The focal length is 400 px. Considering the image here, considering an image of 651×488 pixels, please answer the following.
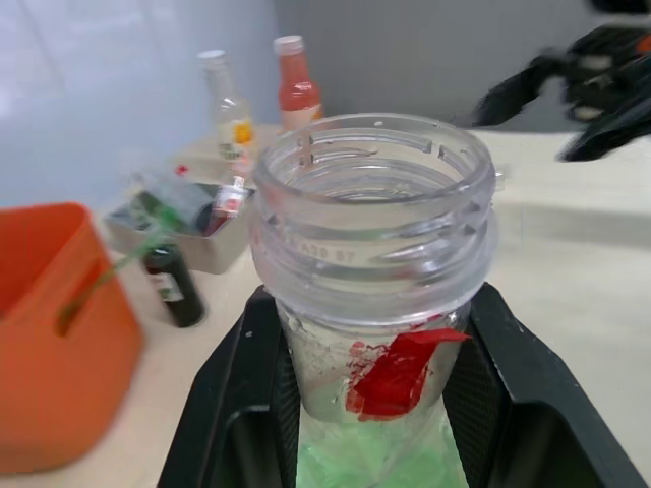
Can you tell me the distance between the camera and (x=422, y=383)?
0.07m

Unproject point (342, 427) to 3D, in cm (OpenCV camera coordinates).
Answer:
(0.3, 3.4, 7.6)

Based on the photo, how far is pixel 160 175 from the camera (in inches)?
20.40

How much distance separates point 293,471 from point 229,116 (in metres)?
0.58

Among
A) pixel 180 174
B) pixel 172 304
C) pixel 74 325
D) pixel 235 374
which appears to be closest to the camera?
pixel 235 374

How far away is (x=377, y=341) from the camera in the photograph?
0.06 m

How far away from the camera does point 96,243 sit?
331mm

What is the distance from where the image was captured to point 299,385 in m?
0.07

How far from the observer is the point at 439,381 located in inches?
2.75

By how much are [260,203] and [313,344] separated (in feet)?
0.08

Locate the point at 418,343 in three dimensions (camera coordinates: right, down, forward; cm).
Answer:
(1.4, 1.5, 6.0)

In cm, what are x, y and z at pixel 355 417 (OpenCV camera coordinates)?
(0.5, 3.1, 7.2)

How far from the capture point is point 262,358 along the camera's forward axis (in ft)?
0.20

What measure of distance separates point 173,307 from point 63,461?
0.490 feet

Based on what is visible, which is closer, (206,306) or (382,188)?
(382,188)

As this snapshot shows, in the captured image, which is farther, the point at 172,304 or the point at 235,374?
the point at 172,304

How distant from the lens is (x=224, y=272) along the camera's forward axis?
47.9cm

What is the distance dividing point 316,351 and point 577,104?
297 mm

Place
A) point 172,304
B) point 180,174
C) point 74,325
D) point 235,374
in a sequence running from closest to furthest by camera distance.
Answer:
point 235,374
point 74,325
point 172,304
point 180,174

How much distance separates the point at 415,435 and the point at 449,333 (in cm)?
2.8

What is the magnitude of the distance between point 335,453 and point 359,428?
15 millimetres

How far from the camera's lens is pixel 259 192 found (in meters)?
0.06

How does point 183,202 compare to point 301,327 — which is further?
point 183,202
